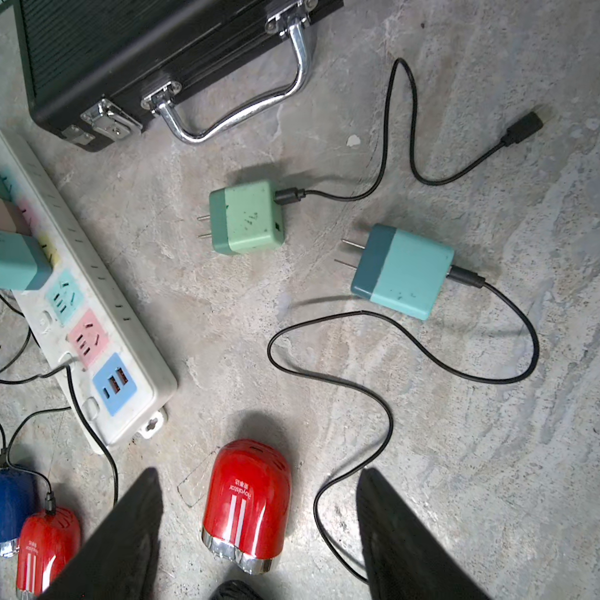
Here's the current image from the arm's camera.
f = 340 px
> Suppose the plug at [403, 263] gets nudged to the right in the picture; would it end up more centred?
No
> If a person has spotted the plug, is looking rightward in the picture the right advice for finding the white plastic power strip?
No
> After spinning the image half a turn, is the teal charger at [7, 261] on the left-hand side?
No
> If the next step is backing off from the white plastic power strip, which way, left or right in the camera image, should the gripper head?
Right
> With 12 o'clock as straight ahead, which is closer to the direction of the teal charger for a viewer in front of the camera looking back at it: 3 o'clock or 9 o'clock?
3 o'clock
